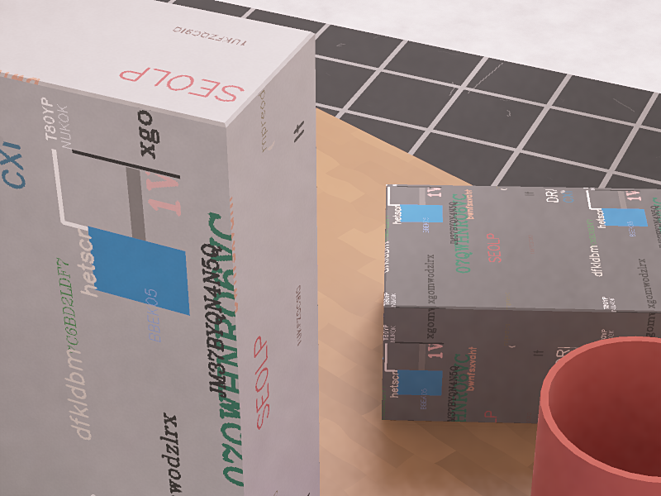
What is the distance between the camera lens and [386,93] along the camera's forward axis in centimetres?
98.9

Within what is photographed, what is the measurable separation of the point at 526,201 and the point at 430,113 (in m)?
0.213

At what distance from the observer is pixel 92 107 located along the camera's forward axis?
40.8 cm

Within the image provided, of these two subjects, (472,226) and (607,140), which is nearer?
(472,226)

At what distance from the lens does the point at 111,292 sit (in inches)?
17.42

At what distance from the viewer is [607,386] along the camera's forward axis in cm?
64.5

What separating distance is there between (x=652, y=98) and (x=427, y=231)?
0.295 meters

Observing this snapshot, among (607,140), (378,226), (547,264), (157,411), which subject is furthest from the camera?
(607,140)

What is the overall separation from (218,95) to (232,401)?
0.303ft

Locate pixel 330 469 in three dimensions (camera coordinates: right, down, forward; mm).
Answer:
(0, 100, 711)

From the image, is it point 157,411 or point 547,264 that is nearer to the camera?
point 157,411

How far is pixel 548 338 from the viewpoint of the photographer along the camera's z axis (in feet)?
2.313

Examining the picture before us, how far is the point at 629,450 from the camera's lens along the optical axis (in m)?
0.667

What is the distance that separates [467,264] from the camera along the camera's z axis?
0.724 m

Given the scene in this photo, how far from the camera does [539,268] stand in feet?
2.365

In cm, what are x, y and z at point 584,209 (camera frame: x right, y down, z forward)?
(12.2, -1.9, 76.0)

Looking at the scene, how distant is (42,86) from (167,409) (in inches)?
4.14

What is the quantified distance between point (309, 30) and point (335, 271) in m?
0.275

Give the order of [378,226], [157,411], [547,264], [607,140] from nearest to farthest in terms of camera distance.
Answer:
[157,411] < [547,264] < [378,226] < [607,140]

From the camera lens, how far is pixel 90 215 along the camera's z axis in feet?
1.408

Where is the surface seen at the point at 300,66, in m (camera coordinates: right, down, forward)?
(-0.008, -0.049, 0.429)

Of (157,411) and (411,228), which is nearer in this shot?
(157,411)

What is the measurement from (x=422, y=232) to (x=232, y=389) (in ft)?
1.025
